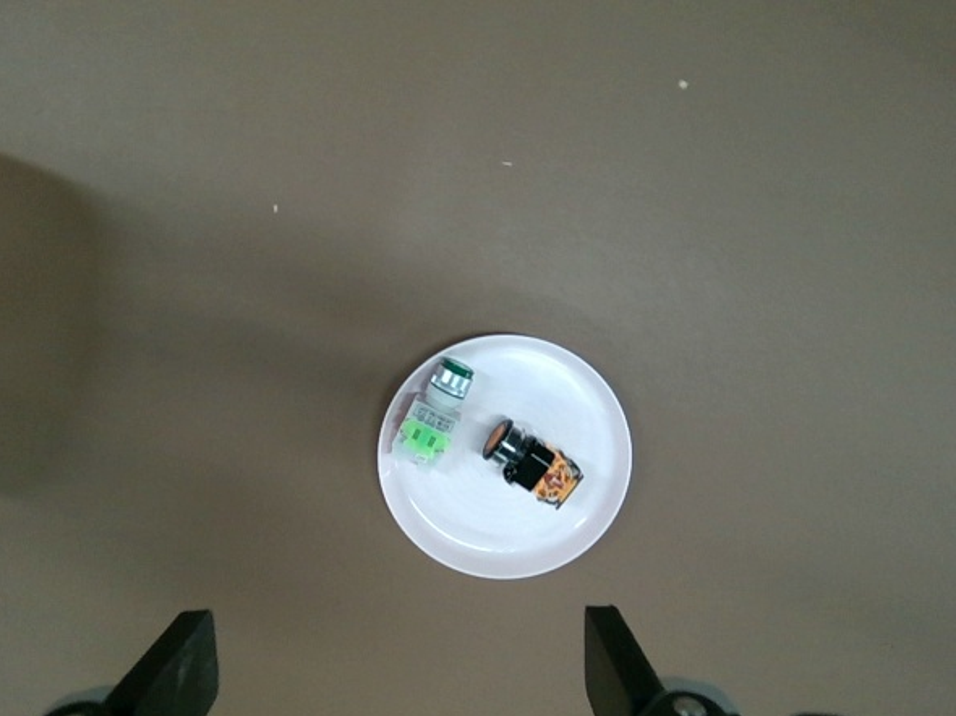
<question>does the gripper need to shift right to line up with the white plate seen at (475,522)</question>
<answer>Yes.</answer>
<question>What's the forward offset of the white plate seen at (475,522) from the fingertips along the tool axis in cm?</question>
<answer>About 31.2 cm.</answer>
